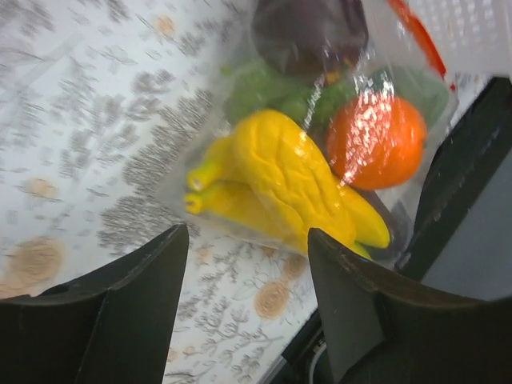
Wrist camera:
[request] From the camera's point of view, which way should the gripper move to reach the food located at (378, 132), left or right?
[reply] Right
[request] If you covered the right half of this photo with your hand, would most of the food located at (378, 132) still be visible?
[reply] No
